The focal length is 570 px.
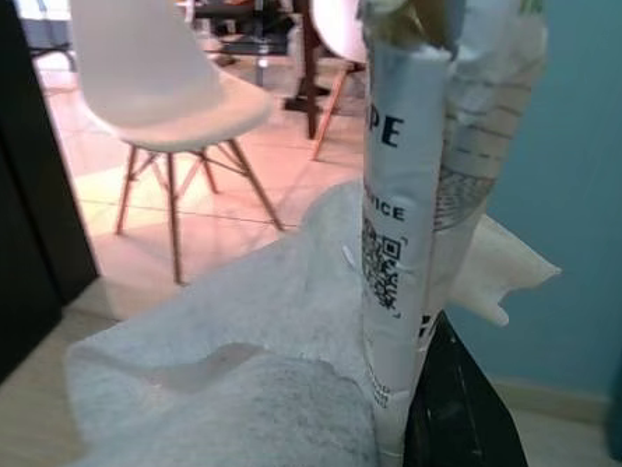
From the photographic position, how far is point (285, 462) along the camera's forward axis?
0.065 m

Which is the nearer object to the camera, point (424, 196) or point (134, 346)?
point (424, 196)

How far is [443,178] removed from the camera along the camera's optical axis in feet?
0.188

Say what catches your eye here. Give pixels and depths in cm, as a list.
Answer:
- white tissue (420, 214): 5.9 cm

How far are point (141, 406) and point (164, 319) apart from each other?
26mm

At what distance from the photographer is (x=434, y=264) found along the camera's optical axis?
0.061m

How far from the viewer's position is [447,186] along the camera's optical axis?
58 millimetres

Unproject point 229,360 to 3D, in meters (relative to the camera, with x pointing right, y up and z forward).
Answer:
(-0.014, -0.022, 0.098)

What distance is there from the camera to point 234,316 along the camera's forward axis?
104 millimetres

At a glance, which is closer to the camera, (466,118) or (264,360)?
(466,118)

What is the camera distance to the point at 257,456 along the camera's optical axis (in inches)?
2.56

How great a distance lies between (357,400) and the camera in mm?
72

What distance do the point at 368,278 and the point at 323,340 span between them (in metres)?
0.022

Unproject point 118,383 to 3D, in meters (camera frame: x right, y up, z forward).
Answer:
(-0.037, -0.029, 0.109)

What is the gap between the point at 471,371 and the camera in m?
0.077

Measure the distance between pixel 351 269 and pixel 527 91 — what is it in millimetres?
46
